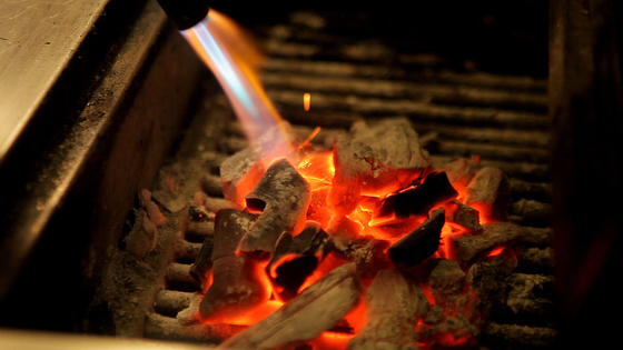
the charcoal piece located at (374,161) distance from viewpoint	0.380 m
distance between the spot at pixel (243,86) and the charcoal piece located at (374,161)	0.138 m
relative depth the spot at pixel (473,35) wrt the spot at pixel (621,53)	0.148 m
